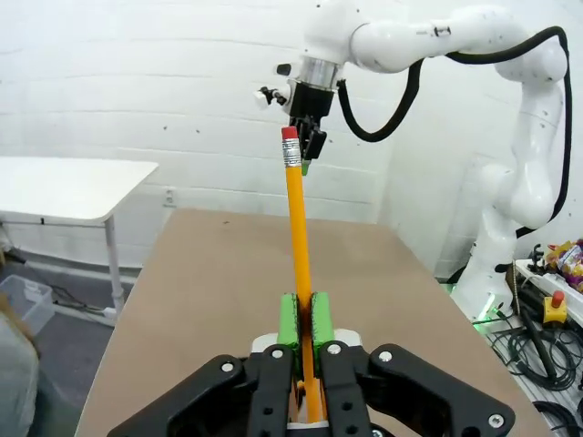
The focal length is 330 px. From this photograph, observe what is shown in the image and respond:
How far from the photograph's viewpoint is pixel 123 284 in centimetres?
185.6

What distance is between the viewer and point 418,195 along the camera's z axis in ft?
6.30

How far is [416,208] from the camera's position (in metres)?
1.96

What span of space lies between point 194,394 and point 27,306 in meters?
2.04

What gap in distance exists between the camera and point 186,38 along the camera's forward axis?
1435 mm

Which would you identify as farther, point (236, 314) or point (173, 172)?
point (173, 172)

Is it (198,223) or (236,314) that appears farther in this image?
(198,223)

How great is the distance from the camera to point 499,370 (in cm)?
41.1

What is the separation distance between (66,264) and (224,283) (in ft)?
6.41

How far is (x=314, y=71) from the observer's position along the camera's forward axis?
21.51 inches

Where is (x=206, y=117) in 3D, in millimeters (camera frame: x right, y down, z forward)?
(-441, -546, 1623)

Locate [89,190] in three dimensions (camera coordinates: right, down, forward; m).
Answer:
(-0.600, -0.096, 0.856)

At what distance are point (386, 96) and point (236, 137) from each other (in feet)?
2.76

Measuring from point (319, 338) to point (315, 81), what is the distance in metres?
0.53

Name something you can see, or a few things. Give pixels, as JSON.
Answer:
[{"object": "red eraser", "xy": [290, 134]}, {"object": "pencil", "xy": [296, 219]}]

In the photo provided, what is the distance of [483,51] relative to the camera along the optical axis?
492 mm

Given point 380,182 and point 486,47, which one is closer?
point 486,47

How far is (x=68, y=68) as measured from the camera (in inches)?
55.07
